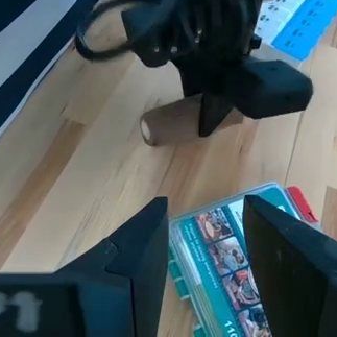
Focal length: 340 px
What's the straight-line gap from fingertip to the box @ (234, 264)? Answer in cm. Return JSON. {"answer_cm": 17}
